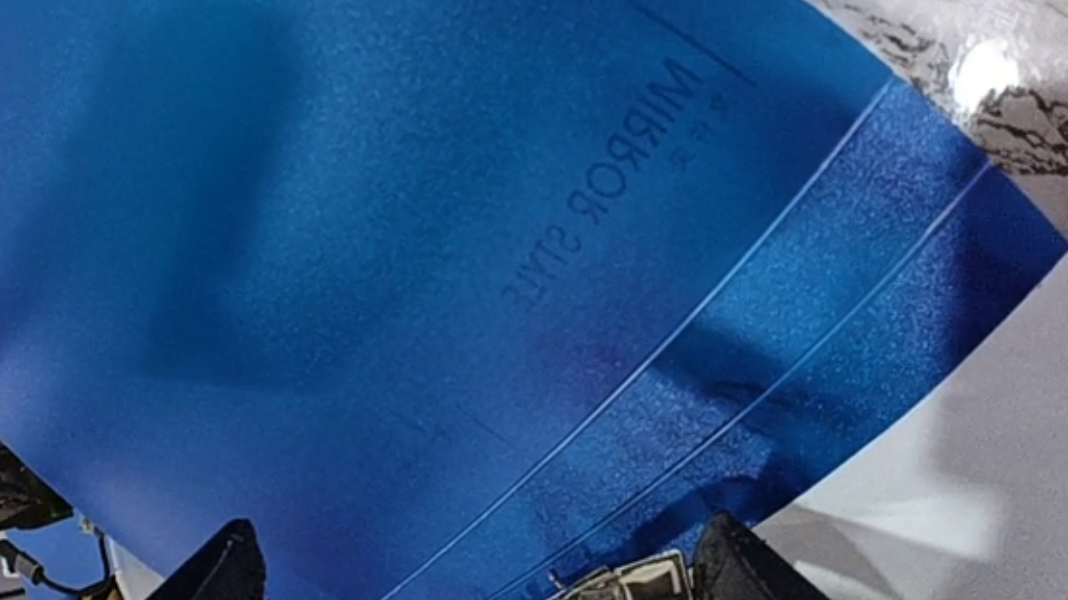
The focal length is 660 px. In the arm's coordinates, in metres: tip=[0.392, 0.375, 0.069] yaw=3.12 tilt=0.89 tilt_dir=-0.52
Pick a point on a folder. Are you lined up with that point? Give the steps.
Folder: pixel (333, 143)
Spot straight below the gripper: (627, 473)
Error right in the picture: about -0.033 m
Error up in the picture: about 0.065 m
Picture right, in the arm's axes = (cos(yaw), sin(yaw)) = (cos(3.12), sin(3.12)) = (-1.000, 0.022)
Picture up, in the arm's axes = (-sin(yaw), cos(yaw)) = (-0.022, -1.000)
Move = error right * picture right + error up * picture up = -0.033 * (-1.000, 0.022) + 0.065 * (-0.022, -1.000) = (0.032, -0.066) m
Target = tip + move = (0.392, 0.375) + (0.032, -0.066) = (0.424, 0.309) m
Distance to move = sqrt(0.032^2 + (-0.066)^2) = 0.073 m
Lined up (within 0.02 m)? 0.073 >= 0.02, so no
